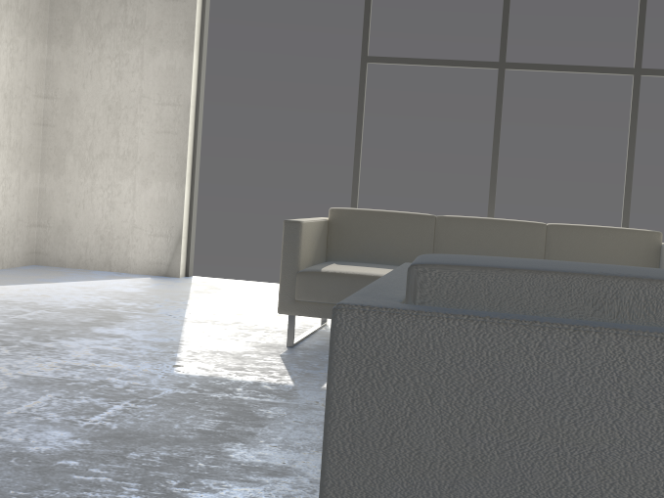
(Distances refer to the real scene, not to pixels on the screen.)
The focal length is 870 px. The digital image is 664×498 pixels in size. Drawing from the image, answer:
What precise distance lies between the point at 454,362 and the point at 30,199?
20.4ft

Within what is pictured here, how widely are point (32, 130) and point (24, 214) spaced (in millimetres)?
645

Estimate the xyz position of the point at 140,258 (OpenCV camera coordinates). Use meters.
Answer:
(-1.47, 0.07, 6.72)

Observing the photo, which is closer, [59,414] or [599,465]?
[599,465]

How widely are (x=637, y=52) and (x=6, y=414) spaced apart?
5.01 m

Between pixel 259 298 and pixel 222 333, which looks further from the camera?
pixel 259 298

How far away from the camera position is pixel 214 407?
290 cm

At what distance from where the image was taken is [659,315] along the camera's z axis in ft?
3.63

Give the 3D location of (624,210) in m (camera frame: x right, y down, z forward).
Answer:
(2.10, -0.27, 6.14)

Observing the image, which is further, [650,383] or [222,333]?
[222,333]

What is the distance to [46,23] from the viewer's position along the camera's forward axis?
6.76 meters

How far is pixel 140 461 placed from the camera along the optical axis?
2306 millimetres

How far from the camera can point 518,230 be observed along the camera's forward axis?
14.4 feet

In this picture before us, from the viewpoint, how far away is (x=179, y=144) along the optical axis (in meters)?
6.61

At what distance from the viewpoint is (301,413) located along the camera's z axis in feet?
9.48

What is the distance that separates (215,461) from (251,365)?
127 centimetres

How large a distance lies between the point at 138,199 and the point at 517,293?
19.2 ft

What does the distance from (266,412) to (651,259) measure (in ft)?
7.66

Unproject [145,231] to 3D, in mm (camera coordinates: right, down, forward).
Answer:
(-1427, -136, 6700)

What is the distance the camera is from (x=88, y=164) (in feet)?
22.2

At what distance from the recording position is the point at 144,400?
9.62 ft

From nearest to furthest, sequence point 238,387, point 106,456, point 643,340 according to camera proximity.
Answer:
point 643,340 → point 106,456 → point 238,387

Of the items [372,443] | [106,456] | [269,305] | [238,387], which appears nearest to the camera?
[372,443]
